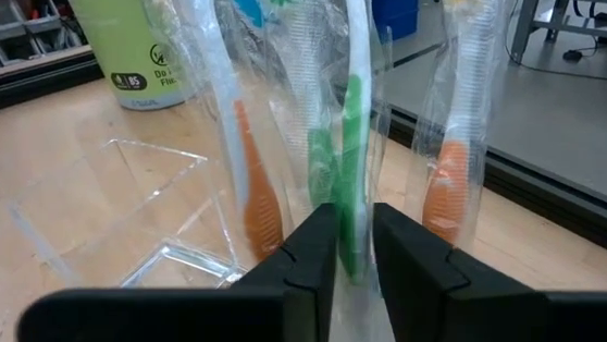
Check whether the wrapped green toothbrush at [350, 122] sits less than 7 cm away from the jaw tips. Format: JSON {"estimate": true}
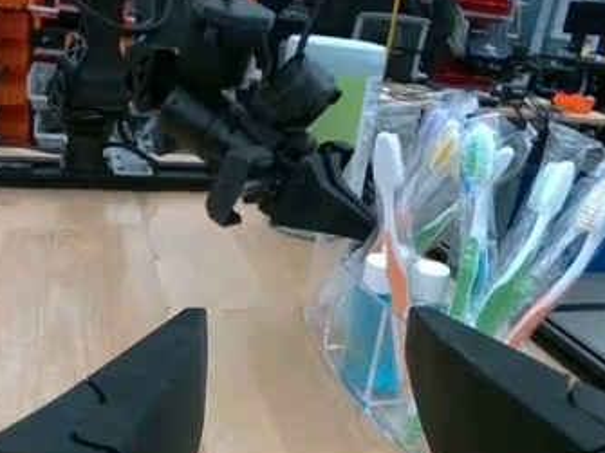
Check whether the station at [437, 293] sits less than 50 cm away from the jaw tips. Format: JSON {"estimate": true}
